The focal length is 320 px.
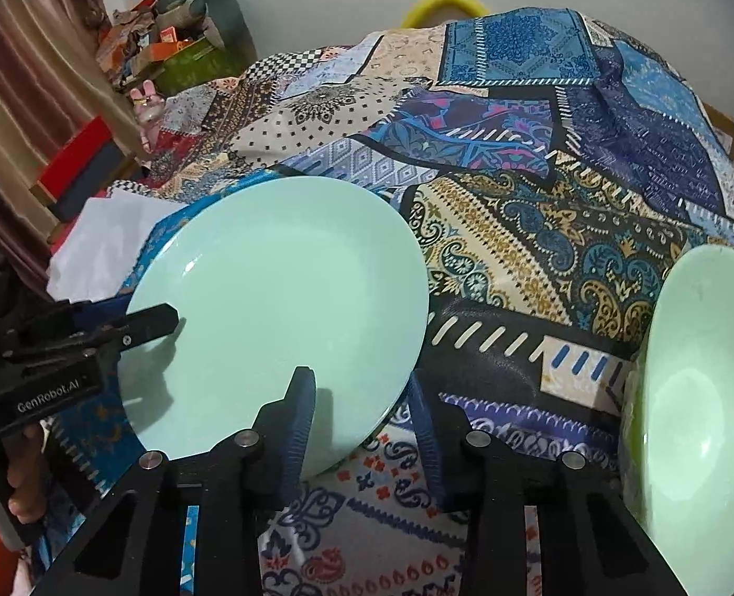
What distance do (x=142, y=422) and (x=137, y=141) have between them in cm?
157.7

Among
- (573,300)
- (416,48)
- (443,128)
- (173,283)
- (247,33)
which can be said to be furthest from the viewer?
(247,33)

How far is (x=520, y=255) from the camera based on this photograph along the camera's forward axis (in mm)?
130

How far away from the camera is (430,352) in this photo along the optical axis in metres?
0.127

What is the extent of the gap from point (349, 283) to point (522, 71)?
0.452 metres

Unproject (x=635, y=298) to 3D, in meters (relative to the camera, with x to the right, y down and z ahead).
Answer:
(0.122, 0.000, 0.110)

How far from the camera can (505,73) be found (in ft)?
1.206

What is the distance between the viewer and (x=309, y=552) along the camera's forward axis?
92 mm

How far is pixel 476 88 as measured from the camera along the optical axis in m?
0.378

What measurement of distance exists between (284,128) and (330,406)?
37.3 cm

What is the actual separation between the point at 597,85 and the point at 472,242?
14.59 inches

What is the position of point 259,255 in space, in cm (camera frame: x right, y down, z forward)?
(-6.3, -2.5, 18.3)

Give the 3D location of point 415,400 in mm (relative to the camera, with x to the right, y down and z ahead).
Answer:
(17, 35, 106)

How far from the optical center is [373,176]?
216 mm

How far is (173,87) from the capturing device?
922 mm

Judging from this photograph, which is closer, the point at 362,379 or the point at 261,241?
the point at 362,379

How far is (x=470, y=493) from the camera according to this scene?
61 mm

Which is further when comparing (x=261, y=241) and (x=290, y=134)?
(x=290, y=134)

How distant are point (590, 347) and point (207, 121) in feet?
2.867

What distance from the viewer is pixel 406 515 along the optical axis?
0.094 meters

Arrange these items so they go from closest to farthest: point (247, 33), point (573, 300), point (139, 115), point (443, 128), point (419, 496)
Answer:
point (419, 496)
point (573, 300)
point (443, 128)
point (139, 115)
point (247, 33)

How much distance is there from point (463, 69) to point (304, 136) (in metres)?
0.282

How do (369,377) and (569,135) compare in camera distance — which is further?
(569,135)
